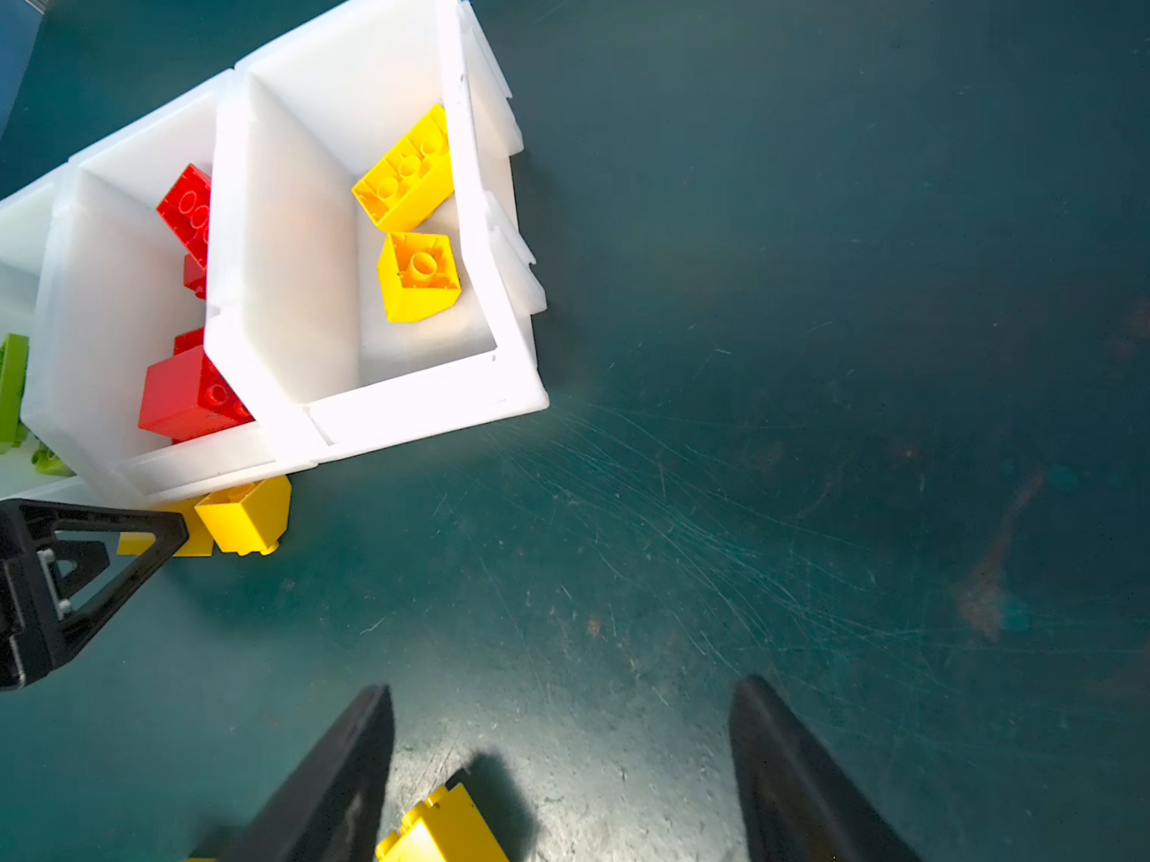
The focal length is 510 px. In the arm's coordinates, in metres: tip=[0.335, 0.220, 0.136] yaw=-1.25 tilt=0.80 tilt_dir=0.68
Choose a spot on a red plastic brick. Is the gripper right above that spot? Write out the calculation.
Red plastic brick: pixel (192, 405)
Spot straight below the gripper: (639, 636)
Offset right in the image ≈ -0.196 m
Offset up in the image ≈ 0.097 m
Image right, in the arm's axes = (cos(yaw), sin(yaw)) = (cos(-1.25), sin(-1.25)) = (0.315, -0.949)
Image up, in the arm's axes = (-sin(yaw), cos(yaw)) = (0.949, 0.315)
Move = offset right · image right + offset up · image up = -0.196 · (0.315, -0.949) + 0.097 · (0.949, 0.315) = (0.030, 0.217) m
Target = tip + move = (0.335, 0.220) + (0.030, 0.217) = (0.365, 0.437) m
Distance to move = √(0.030² + 0.217²) = 0.219 m
Lined up (within 0.02 m)? 0.219 ≥ 0.02, so no
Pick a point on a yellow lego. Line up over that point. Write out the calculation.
Yellow lego: pixel (405, 187)
Spot straight below the gripper: (639, 636)
Offset right in the image ≈ -0.106 m
Offset up in the image ≈ 0.208 m
Image right, in the arm's axes = (cos(yaw), sin(yaw)) = (cos(-1.25), sin(-1.25)) = (0.315, -0.949)
Image up, in the arm's axes = (-sin(yaw), cos(yaw)) = (0.949, 0.315)
Move = offset right · image right + offset up · image up = -0.106 · (0.315, -0.949) + 0.208 · (0.949, 0.315) = (0.164, 0.166) m
Target = tip + move = (0.335, 0.220) + (0.164, 0.166) = (0.499, 0.386) m
Distance to move = √(0.164² + 0.166²) = 0.233 m
Lined up to begin with (within 0.02 m)? 0.233 ≥ 0.02, so no
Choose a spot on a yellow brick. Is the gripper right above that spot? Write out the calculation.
Yellow brick: pixel (243, 513)
Spot straight below the gripper: (639, 636)
Offset right in the image ≈ -0.189 m
Offset up in the image ≈ 0.051 m
Image right, in the arm's axes = (cos(yaw), sin(yaw)) = (cos(-1.25), sin(-1.25)) = (0.315, -0.949)
Image up, in the arm's axes = (-sin(yaw), cos(yaw)) = (0.949, 0.315)
Move = offset right · image right + offset up · image up = -0.189 · (0.315, -0.949) + 0.051 · (0.949, 0.315) = (-0.011, 0.195) m
Target = tip + move = (0.335, 0.220) + (-0.011, 0.195) = (0.324, 0.415) m
Distance to move = √((-0.011)² + 0.195²) = 0.195 m
Lined up (within 0.02 m)? 0.195 ≥ 0.02, so no
